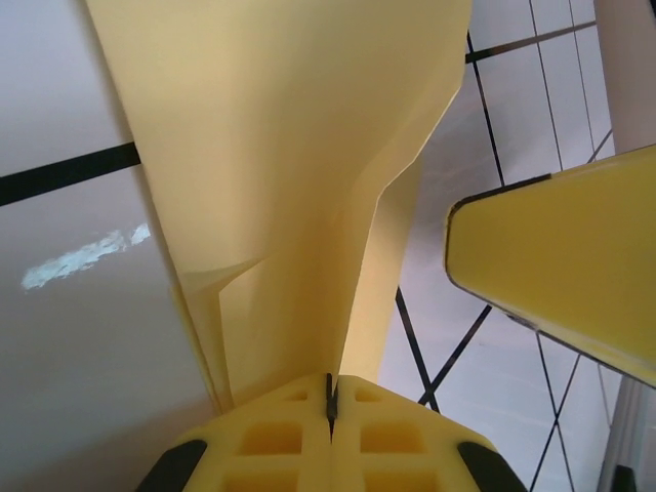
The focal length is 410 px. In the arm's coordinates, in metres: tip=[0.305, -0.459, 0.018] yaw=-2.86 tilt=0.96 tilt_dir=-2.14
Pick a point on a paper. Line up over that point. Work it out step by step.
Paper: pixel (287, 154)
Spot straight below the gripper: (307, 390)
Gap right in the image ≈ -0.011 m
Gap up in the image ≈ 0.056 m
Image right, in the arm's axes = (cos(yaw), sin(yaw)) = (cos(-2.86), sin(-2.86)) = (-0.961, -0.278)
Image up, in the arm's axes = (-sin(yaw), cos(yaw)) = (0.278, -0.961)
Move = gap right * image right + gap up * image up = -0.011 * (-0.961, -0.278) + 0.056 * (0.278, -0.961) = (0.026, -0.051) m
Goal = tip + move = (0.305, -0.459) + (0.026, -0.051) = (0.331, -0.510) m
Distance to move = sqrt(0.026^2 + (-0.051)^2) = 0.057 m
Lined up already (within 0.02 m)? 0.057 >= 0.02, so no
